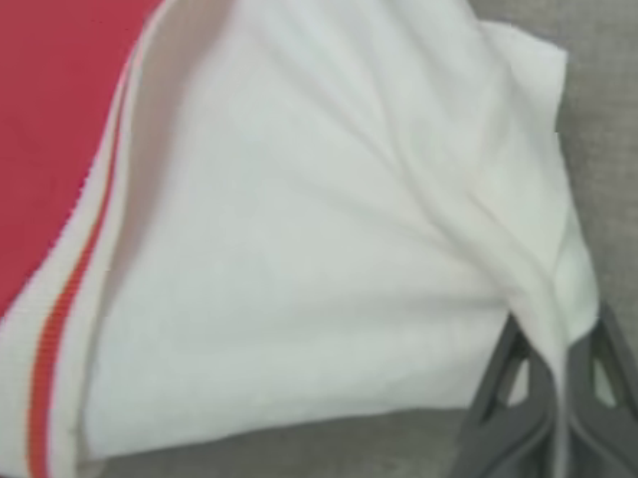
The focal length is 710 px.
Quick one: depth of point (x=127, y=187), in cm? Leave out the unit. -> 15.1
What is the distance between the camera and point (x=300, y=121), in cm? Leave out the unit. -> 14.1
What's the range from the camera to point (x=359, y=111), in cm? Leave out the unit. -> 13.4
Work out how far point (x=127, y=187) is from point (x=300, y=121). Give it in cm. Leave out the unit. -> 3.5
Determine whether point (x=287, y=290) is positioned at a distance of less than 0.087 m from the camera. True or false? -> False.
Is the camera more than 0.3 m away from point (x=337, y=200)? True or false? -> False.
